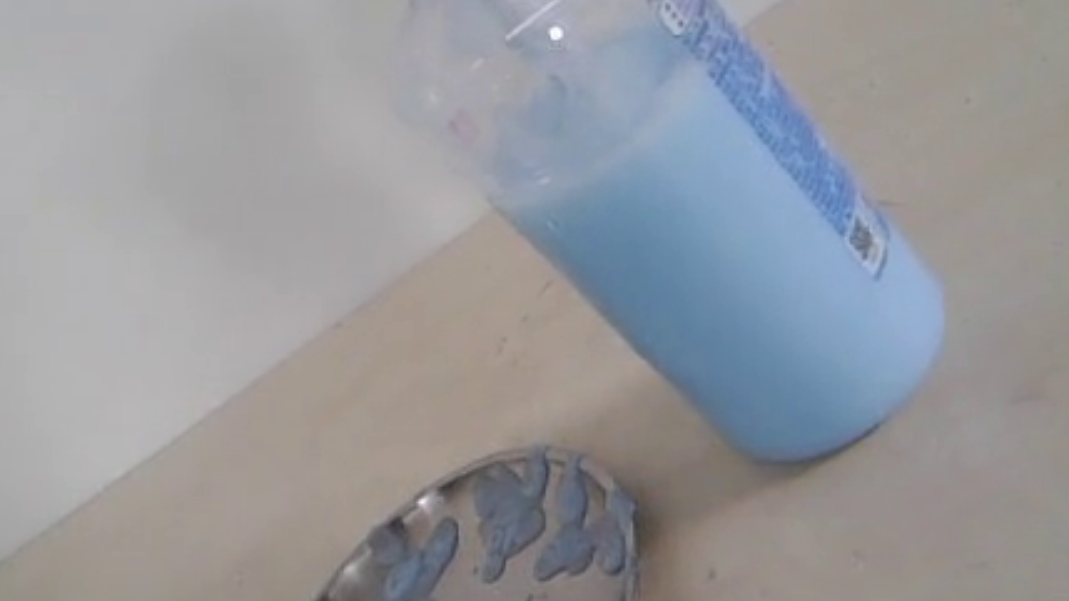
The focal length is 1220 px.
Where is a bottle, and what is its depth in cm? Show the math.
Pixel: (731, 258)
Opposite edges: (514, 223), (734, 21)
Size in pixels = sqrt((734 - 514)^2 + (223 - 21)^2) = 299 px
Actual size: about 8.2 cm
Depth = focal length * actual size / size in pixels = 1220 * 8.2 / 299 = 33.5 cm
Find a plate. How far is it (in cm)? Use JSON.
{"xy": [499, 579], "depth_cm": 47.6}
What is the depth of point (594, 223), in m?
0.344
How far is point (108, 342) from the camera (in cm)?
80.9
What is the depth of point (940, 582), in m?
0.331
